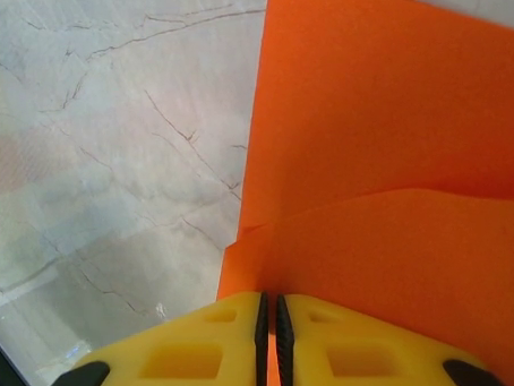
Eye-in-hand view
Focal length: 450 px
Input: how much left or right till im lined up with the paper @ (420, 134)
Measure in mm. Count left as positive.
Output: -19
